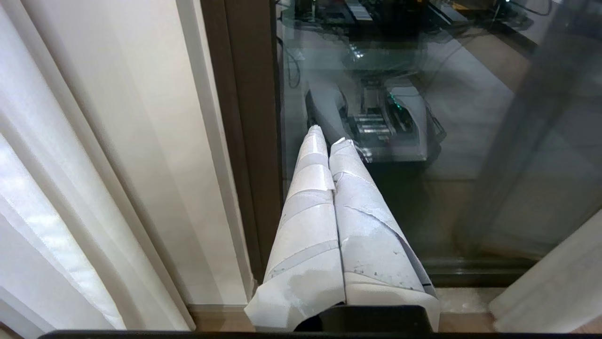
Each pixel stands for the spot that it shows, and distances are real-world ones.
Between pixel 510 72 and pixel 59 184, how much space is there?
0.720 m

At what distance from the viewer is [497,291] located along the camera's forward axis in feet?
3.459

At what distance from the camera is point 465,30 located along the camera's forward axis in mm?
486

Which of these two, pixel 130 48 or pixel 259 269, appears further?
pixel 259 269

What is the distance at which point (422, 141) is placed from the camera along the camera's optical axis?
2.126 ft

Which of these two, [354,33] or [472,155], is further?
[472,155]

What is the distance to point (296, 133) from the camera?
2.030 feet

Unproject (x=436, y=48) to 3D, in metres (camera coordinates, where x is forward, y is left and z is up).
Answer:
(0.507, -0.228, 0.215)

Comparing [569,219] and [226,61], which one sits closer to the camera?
[226,61]

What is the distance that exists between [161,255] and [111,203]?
0.299 m

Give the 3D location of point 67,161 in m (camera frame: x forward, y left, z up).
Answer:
(0.368, 0.283, 0.019)

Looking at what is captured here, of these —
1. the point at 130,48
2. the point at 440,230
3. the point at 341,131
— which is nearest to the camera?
the point at 130,48

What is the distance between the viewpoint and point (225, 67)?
489mm

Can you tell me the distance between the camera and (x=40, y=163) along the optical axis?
1.141ft

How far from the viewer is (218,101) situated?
53.5 centimetres

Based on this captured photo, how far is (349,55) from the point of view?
516 millimetres

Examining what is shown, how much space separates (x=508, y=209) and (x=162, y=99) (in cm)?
87.0

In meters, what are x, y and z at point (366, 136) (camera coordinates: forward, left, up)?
(0.636, -0.137, 0.083)

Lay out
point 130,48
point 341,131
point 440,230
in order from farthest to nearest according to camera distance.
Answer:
point 440,230, point 341,131, point 130,48

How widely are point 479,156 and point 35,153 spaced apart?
77.8 centimetres

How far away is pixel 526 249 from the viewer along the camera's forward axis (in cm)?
95.1

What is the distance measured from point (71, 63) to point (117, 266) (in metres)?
0.311

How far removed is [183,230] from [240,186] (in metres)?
0.151
